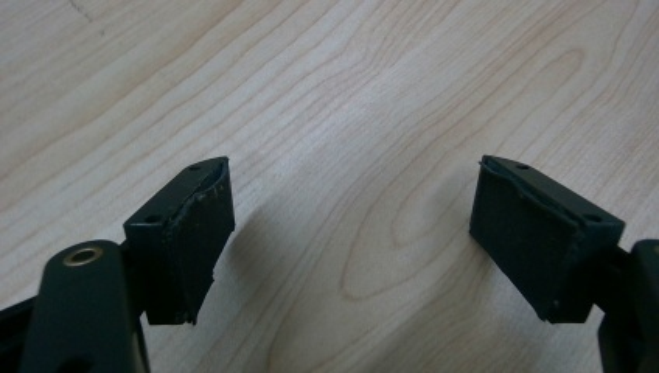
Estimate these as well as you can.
I'm checking: the point at (459, 176) further than 3.3 inches from the camera? Yes or no? Yes.
Find the distance between the point at (221, 52) and the camera. Use inches. Roughly is fine. Number only. 5
Estimate the distance from the camera to the point at (519, 103). Use inches. Roughly is fine. Number only. 5
